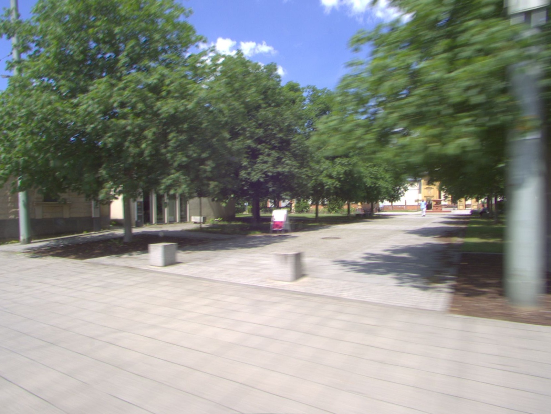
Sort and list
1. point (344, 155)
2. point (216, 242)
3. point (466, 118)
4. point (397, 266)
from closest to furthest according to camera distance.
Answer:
point (466, 118) < point (344, 155) < point (397, 266) < point (216, 242)

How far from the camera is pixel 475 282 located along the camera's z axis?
610 centimetres

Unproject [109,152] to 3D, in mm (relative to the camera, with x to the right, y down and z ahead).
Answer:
(-5161, -1636, 10401)

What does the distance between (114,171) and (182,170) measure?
6.22 feet

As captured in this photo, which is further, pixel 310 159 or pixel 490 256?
pixel 310 159

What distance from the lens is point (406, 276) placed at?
6.61 meters

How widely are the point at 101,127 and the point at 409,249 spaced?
918 centimetres

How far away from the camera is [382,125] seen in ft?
17.4

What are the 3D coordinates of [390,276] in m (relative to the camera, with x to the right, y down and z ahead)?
(2.23, 1.29, 6.63)

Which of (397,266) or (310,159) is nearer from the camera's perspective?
(397,266)

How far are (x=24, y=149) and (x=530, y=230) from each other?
10.8 meters

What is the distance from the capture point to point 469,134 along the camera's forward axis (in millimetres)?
4427

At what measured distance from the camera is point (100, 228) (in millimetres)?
16919

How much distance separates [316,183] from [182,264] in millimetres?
15871

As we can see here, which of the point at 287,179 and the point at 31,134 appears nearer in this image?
the point at 31,134

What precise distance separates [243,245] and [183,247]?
2075mm

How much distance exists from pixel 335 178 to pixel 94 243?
1578cm

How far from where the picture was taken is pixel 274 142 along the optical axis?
1705 cm

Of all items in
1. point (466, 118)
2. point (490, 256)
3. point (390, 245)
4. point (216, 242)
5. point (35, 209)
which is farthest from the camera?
point (35, 209)

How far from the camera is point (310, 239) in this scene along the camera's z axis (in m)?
13.2

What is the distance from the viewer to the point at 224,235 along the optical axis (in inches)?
631

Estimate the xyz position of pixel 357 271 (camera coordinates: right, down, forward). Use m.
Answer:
(1.70, 1.28, 7.04)

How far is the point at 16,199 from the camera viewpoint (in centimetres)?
1401
